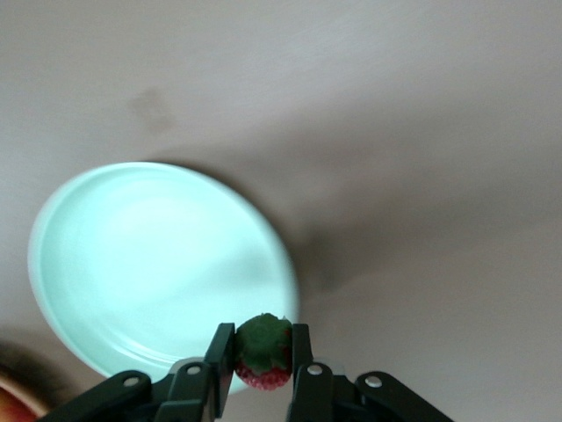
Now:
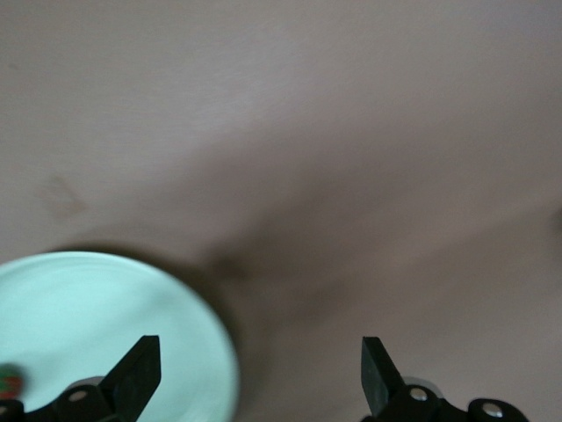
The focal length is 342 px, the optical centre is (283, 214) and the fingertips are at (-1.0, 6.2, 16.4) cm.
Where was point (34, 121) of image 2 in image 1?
[136, 31]
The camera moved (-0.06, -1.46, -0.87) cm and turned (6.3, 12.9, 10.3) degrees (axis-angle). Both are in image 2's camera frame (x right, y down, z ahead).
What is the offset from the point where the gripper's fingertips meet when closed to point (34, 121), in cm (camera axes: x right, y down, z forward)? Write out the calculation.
Match in image 1: (136, 31)
Lens distortion: small
Corrected for the turn = (136, 31) rotated by (-6.3, -12.9, -10.3) degrees = (12, 93)
Shift in y = 93 - 121 = -28 px
Pixels from centre = 93 - 214 = -121 px
Depth = (focal length * move down - pixels from centre * move ahead) / shift = (342 * (-1.46) - (-121) * (-0.87)) / (-28) = (-499.32 - 105.27) / (-28) = -604.59 / (-28) = 21.6 cm
Right of the camera: about -16.0 cm
Down from the camera: about -6.0 cm
Offset = (right, down, depth) - fingertips = (-16.0, -6.0, 21.6) - (-1.0, 6.2, 16.4) = (-15.0, -12.2, 5.2) cm
If I closed now, would that point be between the fingertips? no
